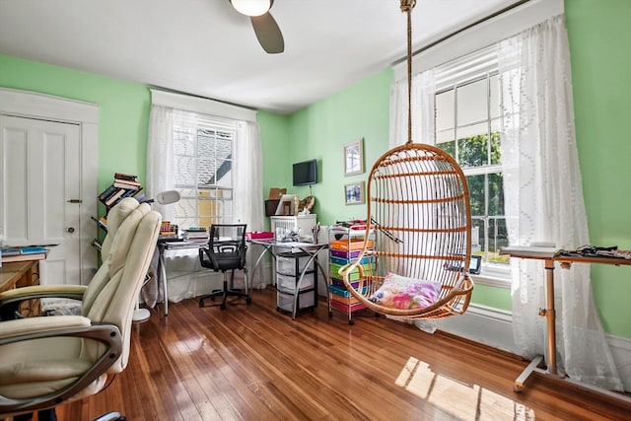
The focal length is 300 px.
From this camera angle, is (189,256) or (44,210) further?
(189,256)

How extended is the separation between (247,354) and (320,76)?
299 centimetres

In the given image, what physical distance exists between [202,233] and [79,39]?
2209 mm

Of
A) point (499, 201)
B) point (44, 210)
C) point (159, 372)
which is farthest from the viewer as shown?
point (44, 210)

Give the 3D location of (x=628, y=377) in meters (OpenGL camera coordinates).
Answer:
(1.90, -1.01, -1.82)

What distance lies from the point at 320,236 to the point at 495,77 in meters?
2.49

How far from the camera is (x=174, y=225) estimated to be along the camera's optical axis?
3725mm

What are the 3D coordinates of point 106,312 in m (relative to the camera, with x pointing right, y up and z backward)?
(-0.79, -0.38, -1.13)

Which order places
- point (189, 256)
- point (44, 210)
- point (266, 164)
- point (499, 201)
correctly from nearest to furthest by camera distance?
point (499, 201) < point (44, 210) < point (189, 256) < point (266, 164)

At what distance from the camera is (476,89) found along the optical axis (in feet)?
8.77

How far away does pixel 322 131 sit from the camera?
420 centimetres

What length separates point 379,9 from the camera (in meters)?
2.33

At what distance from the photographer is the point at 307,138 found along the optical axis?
4.51 m

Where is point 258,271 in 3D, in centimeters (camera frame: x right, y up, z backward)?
(-84, -91, -445)

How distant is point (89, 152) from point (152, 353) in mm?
2420

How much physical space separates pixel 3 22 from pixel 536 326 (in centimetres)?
478

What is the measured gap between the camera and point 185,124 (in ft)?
13.1

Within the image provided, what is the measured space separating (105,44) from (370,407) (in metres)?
3.66

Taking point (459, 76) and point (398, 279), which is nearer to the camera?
point (398, 279)

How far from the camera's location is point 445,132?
2.89 metres

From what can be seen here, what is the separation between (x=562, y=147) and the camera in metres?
2.01

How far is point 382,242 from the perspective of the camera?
9.82ft
